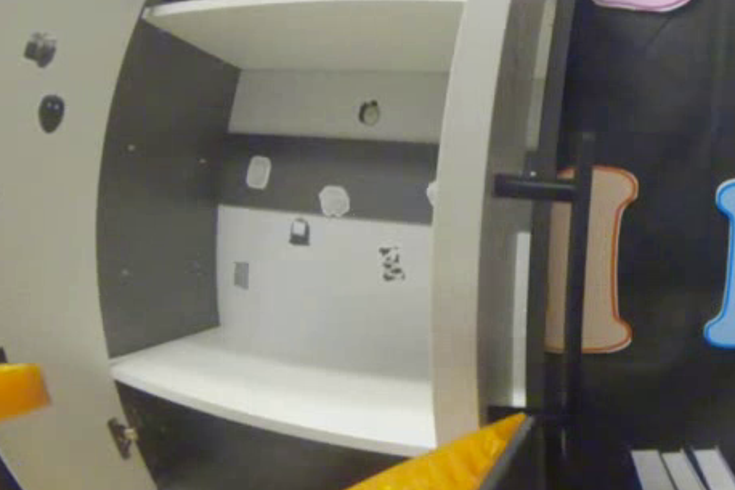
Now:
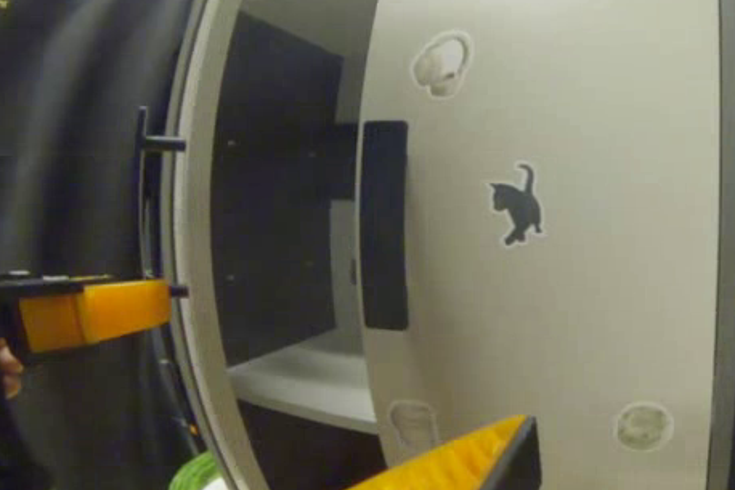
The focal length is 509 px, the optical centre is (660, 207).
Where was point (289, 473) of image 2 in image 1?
[173, 464]
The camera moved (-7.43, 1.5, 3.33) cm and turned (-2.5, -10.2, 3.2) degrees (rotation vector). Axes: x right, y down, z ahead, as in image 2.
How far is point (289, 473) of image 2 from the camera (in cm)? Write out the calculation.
Match in image 1: (173, 464)
Lens distortion: too large to triangulate
Estimated depth: about 39.7 cm
